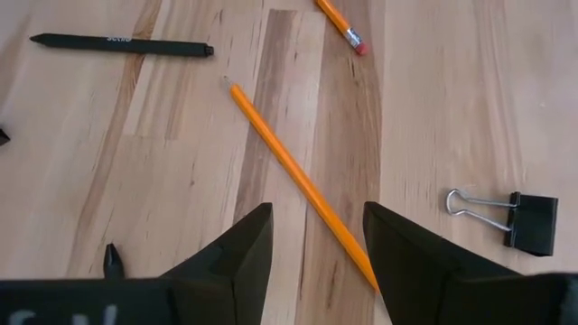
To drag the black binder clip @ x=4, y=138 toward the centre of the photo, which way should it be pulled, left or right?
right
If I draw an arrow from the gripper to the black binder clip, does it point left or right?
left
